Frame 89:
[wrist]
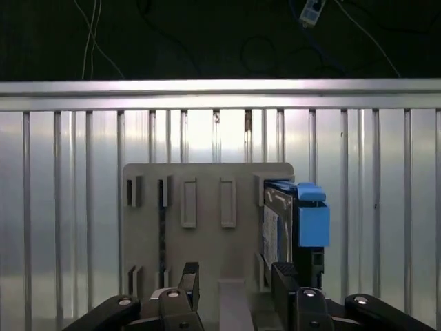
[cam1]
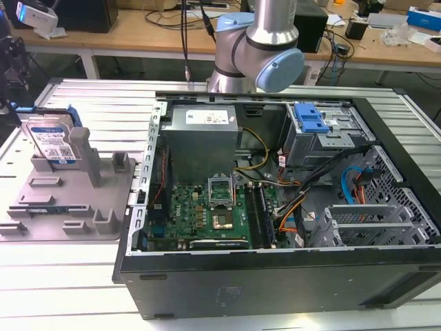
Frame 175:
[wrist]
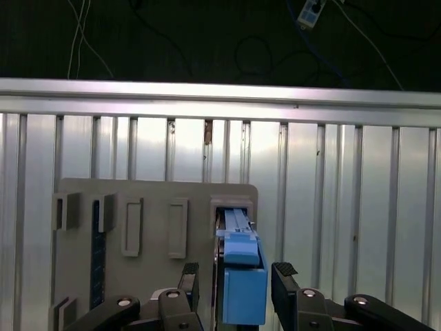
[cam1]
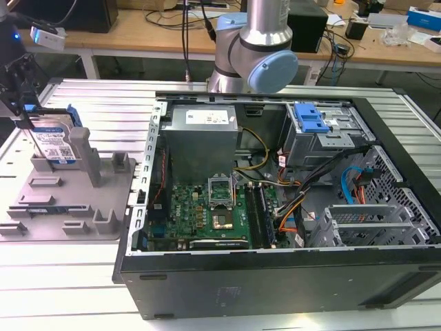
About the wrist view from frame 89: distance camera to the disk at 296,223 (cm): 18
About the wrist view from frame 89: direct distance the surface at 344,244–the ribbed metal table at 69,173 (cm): 35
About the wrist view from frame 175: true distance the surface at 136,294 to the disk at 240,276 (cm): 20
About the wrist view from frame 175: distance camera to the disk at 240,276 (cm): 13
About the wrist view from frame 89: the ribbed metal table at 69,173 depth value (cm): 34
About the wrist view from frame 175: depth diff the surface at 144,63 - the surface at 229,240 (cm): 98
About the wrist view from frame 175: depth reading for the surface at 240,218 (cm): 20
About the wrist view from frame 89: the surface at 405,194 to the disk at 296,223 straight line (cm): 24
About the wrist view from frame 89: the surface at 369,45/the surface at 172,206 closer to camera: surface at 172,206
